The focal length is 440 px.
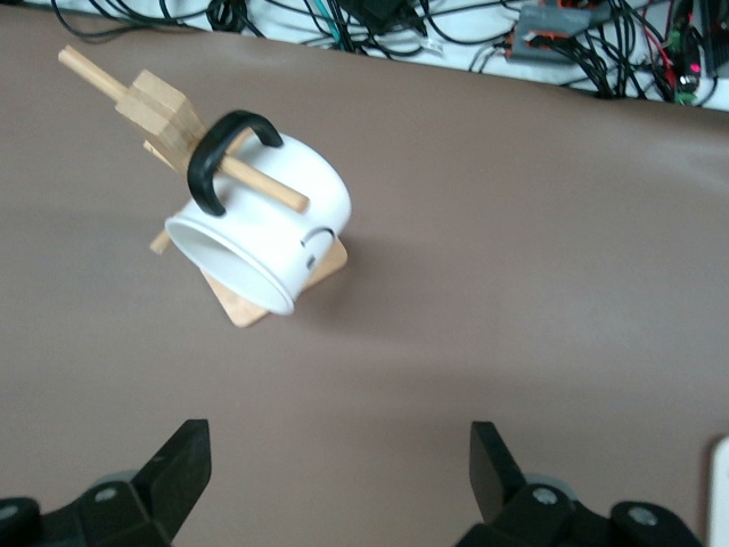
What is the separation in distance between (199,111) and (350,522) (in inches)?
21.22

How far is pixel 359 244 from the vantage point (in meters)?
0.557

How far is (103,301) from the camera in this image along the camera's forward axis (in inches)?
20.75

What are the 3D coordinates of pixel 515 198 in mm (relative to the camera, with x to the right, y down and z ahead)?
(194, -104, 579)

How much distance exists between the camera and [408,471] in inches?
20.82

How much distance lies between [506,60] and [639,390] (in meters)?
0.473

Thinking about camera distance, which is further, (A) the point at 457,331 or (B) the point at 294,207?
(A) the point at 457,331

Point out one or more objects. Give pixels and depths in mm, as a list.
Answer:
- cup [268, 227]: 256 mm

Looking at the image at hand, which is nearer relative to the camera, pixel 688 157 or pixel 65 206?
pixel 65 206

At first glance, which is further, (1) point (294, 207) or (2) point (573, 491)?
(2) point (573, 491)

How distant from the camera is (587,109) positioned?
0.601 meters

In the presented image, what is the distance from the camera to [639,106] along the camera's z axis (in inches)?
23.88

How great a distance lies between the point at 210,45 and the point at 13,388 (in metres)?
0.482

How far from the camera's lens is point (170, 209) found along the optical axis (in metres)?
0.546

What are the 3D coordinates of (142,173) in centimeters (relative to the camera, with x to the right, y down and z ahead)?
(-28.1, -13.1, 54.8)

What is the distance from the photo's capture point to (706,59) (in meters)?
0.607

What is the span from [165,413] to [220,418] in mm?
64

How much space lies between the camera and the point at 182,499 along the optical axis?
12.9cm
